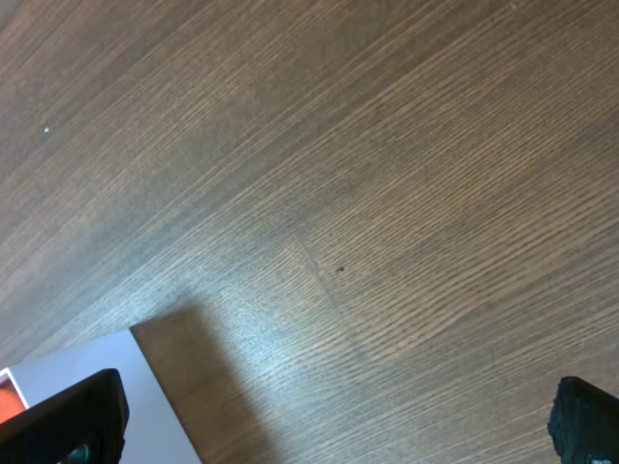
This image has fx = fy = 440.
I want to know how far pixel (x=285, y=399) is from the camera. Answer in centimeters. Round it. Approx. 30 centimeters.
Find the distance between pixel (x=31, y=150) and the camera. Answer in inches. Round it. Approx. 15 inches.
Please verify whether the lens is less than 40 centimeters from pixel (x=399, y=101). Yes.
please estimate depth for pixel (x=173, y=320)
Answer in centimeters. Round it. Approx. 33 centimeters.
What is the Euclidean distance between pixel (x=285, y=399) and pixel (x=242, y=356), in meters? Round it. Approx. 0.04 meters.
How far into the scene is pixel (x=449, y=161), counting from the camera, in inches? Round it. Approx. 10 inches.
